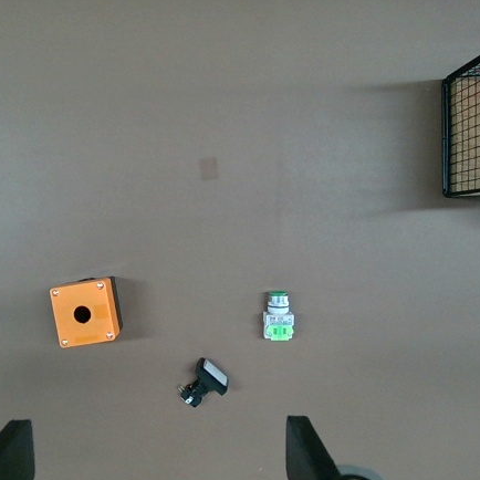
Prompt: Can you confirm the orange box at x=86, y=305 lies to the right of the end effector?
Response: nope

Prompt: How far into the scene is the orange box, counting from the camera? No need to be exact.
Response: The estimated depth of the orange box from the camera is 53 centimetres.

